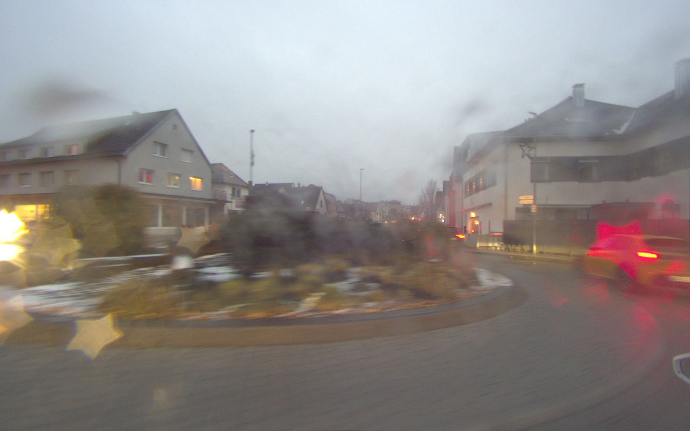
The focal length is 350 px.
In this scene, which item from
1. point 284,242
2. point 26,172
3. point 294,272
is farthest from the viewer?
point 26,172

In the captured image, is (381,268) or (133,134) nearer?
(381,268)

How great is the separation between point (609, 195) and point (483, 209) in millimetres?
8547

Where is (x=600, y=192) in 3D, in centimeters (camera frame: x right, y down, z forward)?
(1723, -168, 2411)

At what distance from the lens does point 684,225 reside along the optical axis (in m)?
16.7

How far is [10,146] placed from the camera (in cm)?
3837

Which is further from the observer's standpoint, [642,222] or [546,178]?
[546,178]

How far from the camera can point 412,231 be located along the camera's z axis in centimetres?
1086

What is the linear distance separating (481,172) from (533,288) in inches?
946

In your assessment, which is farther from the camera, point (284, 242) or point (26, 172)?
point (26, 172)

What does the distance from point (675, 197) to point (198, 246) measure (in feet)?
78.3

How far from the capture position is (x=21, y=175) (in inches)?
1491

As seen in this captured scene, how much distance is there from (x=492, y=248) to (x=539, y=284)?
17137 millimetres

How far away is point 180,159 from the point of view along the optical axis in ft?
123

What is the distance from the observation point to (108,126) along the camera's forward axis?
119ft

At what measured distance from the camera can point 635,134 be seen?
22.4 meters

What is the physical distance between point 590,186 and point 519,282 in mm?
20371

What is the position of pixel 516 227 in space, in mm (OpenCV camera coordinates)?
(11056, 563, 23106)

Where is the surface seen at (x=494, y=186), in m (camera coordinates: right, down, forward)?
(10.85, -2.26, 26.16)

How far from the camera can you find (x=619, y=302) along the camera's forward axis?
6.84 m

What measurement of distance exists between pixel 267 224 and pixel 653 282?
349 inches

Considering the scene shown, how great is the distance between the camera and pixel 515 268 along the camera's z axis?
40.3ft

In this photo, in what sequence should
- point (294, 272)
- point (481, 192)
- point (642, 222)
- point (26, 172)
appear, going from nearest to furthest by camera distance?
point (294, 272), point (642, 222), point (481, 192), point (26, 172)
